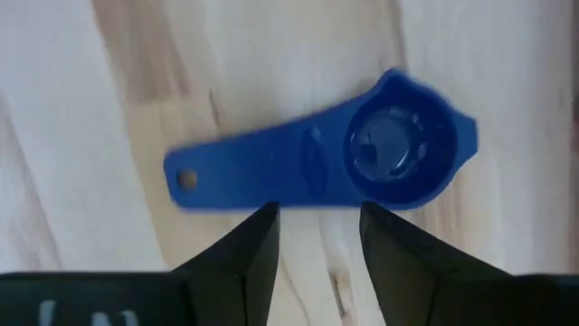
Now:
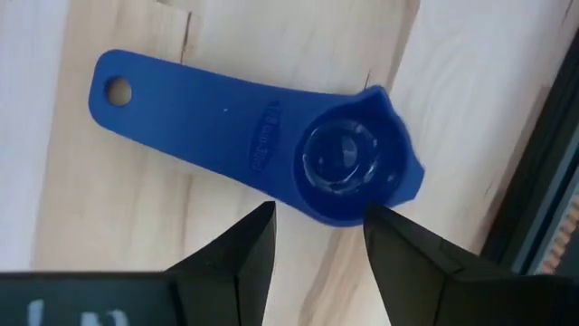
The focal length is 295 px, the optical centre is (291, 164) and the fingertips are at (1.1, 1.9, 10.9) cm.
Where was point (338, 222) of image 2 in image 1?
[414, 203]
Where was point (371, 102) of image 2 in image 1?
[392, 85]
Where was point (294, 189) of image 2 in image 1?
[356, 192]
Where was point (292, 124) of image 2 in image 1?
[331, 139]
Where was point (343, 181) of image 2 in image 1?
[398, 166]
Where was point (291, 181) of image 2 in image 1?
[351, 186]
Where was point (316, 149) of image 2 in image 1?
[365, 148]
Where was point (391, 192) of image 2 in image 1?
[452, 154]
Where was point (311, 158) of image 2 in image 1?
[364, 158]
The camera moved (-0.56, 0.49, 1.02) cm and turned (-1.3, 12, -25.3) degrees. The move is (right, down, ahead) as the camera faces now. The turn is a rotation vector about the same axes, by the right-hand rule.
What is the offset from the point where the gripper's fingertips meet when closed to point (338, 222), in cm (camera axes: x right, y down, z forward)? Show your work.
Same point in image 1: (414, 203)
Lens distortion: small
Without the rotation = (414, 203) rotated by (1.3, -12, 25.3) degrees = (323, 227)
Parallax in x = 323 − 338 = -15 px
Pixels from centre = 323 − 291 = 32 px
Depth = (focal length × move right − pixels from centre × move ahead) / parallax = (295 × (-0.56) − 32 × 1.02) / (-15) = (-165.2 − 32.64) / (-15) = -197.84 / (-15) = 13.2 cm
Right of the camera = (x − centre x) × depth / focal length = (338 − 291) × 13.2 / 295 = 2.1 cm
Down from the camera = (y − centre y) × depth / focal length = (222 − 164) × 13.2 / 295 = 2.6 cm
Offset = (right, down, depth) − fingertips = (2.1, 2.6, 13.2) − (1.1, 1.9, 10.9) = (1.0, 0.7, 2.3) cm
Is that point where the fingertips would close? no
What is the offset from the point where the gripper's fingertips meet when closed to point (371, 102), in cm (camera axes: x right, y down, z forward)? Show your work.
Same point in image 1: (392, 85)
Lens distortion: small
Without the rotation = (392, 85) rotated by (1.3, -12, 25.3) degrees = (353, 118)
Parallax in x = 353 − 371 = -18 px
Pixels from centre = 353 − 291 = 62 px
Depth = (focal length × move right − pixels from centre × move ahead) / parallax = (295 × (-0.56) − 62 × 1.02) / (-18) = (-165.2 − 63.24) / (-18) = -228.44 / (-18) = 12.7 cm
Right of the camera = (x − centre x) × depth / focal length = (371 − 291) × 12.7 / 295 = 3.4 cm
Down from the camera = (y − centre y) × depth / focal length = (102 − 164) × 12.7 / 295 = -2.7 cm
Offset = (right, down, depth) − fingertips = (3.4, -2.7, 12.7) − (1.1, 1.9, 10.9) = (2.3, -4.6, 1.8) cm
Is that point where the fingertips would close? no
